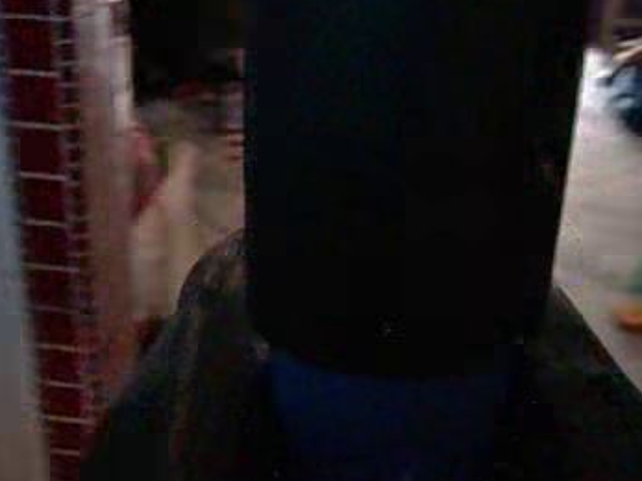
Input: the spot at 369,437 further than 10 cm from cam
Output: no
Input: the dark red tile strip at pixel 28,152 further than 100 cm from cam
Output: no
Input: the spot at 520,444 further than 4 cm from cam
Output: yes
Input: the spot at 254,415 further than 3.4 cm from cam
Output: yes
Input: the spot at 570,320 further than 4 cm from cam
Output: yes
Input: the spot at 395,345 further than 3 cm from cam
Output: yes
